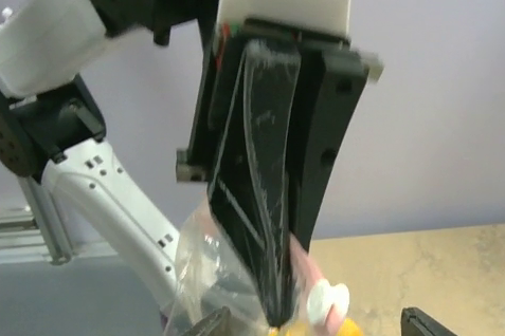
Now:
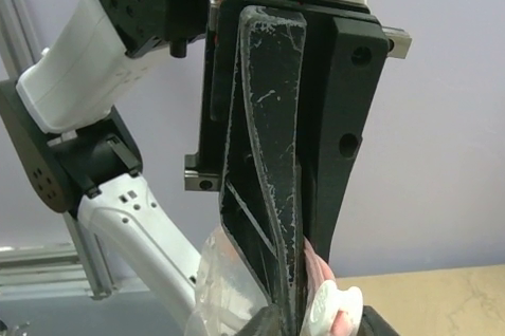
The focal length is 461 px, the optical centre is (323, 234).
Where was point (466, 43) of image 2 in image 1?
[420, 17]
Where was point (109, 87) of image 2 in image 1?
[81, 59]
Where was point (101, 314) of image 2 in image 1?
[61, 279]
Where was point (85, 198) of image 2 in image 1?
[50, 163]
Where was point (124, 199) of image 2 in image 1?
[90, 164]
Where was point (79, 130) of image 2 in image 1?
[41, 94]
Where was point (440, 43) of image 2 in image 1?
[396, 16]
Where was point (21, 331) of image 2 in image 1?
out of view
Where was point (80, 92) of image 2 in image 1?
[45, 60]
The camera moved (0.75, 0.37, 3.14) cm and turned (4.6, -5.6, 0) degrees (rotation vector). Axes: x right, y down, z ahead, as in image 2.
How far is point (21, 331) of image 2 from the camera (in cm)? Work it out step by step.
Match in image 1: out of view, so can't triangulate
Depth by eye ≈ 65.8 cm
